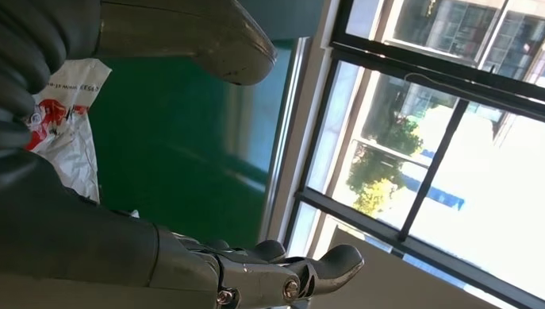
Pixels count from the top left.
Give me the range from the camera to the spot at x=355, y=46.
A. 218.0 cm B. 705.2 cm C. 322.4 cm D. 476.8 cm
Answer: A.
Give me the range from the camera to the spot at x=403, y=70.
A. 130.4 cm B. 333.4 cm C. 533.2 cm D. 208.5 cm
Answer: D.
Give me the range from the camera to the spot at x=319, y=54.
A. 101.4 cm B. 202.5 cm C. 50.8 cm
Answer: B.
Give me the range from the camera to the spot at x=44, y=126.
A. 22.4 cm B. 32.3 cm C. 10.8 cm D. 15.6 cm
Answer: B.
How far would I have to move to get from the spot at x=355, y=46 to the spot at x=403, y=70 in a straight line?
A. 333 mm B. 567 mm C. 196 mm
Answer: A.
